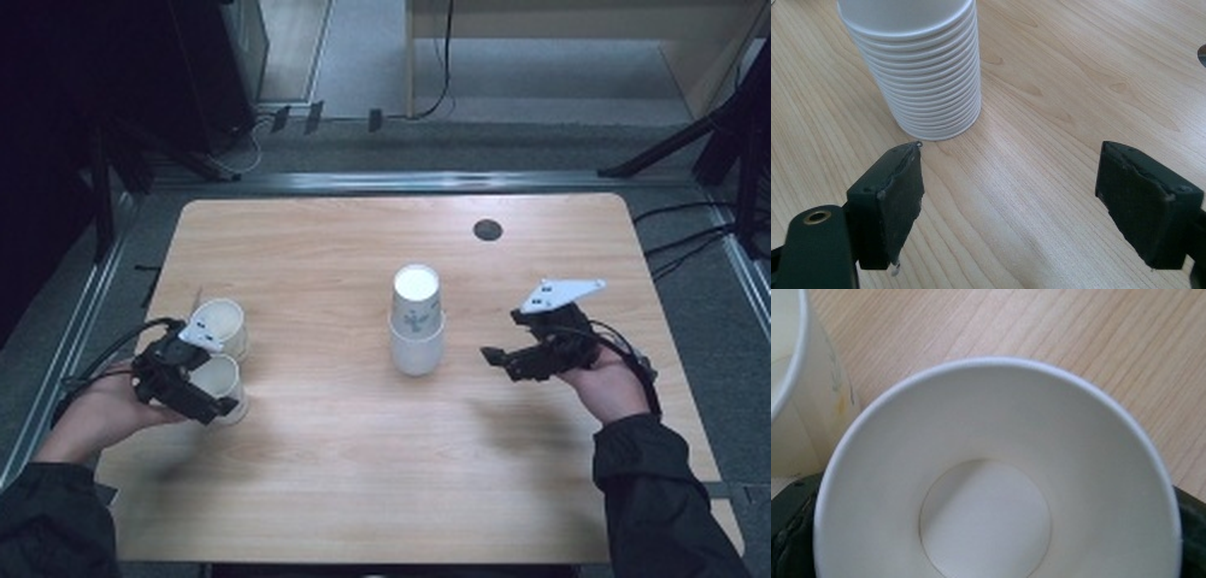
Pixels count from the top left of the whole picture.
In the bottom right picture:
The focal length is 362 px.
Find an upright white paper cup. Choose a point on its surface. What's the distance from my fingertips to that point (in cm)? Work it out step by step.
Where the fingertips would meet: pixel (970, 494), depth ≈ 11.2 cm
Upright white paper cup: pixel (994, 538), depth ≈ 14.0 cm
Ahead = object depth - fingertip depth = 14.0 - 11.2 = 2.8 cm
Right of the fingertips ≈ 1.2 cm
Down from the fingertips ≈ 1.8 cm
Straight-line distance = √(ahead² + right² + down²) = √(2.8² + 1.2² + 1.8²) = 3.5 cm
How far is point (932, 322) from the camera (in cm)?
15.9
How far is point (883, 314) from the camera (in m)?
0.160
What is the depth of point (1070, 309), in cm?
15.6
